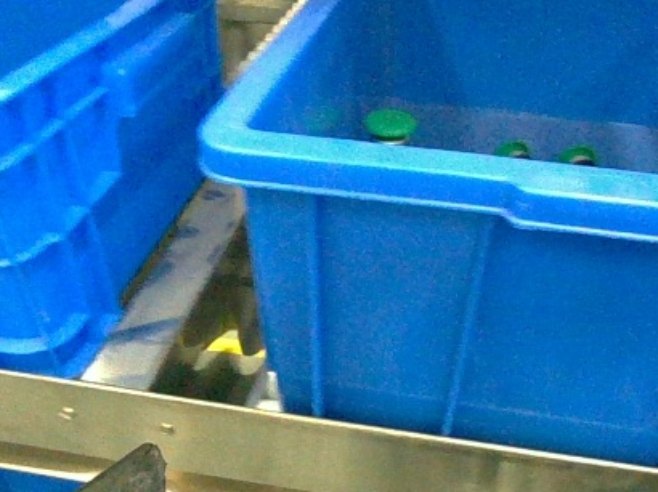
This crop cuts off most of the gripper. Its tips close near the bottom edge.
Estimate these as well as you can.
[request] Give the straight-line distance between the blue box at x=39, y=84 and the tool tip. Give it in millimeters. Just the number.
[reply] 276
